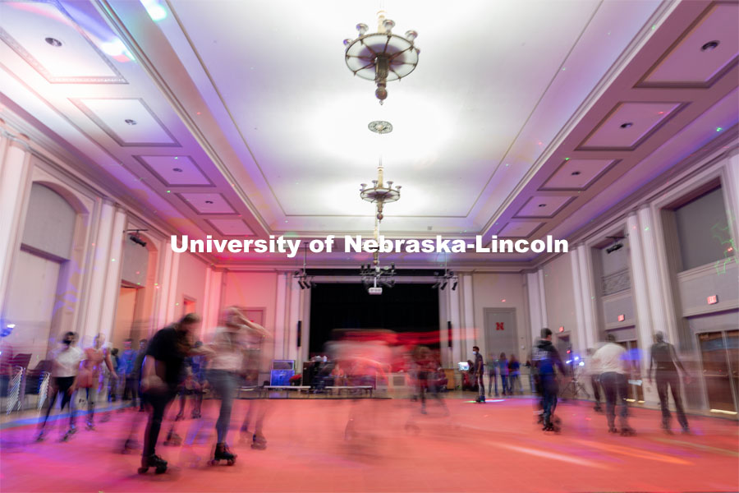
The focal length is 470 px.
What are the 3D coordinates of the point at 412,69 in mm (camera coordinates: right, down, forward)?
(465, -1909, 5020)

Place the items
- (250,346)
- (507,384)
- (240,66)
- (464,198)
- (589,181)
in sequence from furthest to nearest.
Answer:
1. (507,384)
2. (464,198)
3. (589,181)
4. (240,66)
5. (250,346)

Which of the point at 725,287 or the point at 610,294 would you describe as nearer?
the point at 725,287

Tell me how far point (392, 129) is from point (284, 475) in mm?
5908

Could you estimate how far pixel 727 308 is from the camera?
25.6 feet

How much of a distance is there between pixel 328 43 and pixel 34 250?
20.3 feet

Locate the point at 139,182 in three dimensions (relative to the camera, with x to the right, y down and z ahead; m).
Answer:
(-4.75, -1.32, 9.62)

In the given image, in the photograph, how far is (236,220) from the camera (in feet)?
39.3

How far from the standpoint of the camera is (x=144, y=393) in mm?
3445

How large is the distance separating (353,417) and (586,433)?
2.79 m

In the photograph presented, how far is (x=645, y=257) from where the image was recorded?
9758 millimetres

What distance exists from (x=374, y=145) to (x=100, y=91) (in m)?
4.37

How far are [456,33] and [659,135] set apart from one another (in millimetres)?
4086

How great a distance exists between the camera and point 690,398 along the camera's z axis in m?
8.57

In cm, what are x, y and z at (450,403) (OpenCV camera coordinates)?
(184, 356, 1059)

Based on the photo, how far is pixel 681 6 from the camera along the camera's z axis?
4.79 meters

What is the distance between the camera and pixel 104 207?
964 centimetres

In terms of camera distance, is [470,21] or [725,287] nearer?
[470,21]

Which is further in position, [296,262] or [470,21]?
[296,262]

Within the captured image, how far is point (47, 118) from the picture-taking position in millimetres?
7129

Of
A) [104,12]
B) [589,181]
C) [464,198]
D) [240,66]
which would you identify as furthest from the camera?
[464,198]

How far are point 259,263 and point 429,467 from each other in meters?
13.3

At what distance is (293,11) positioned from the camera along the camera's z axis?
17.5 ft
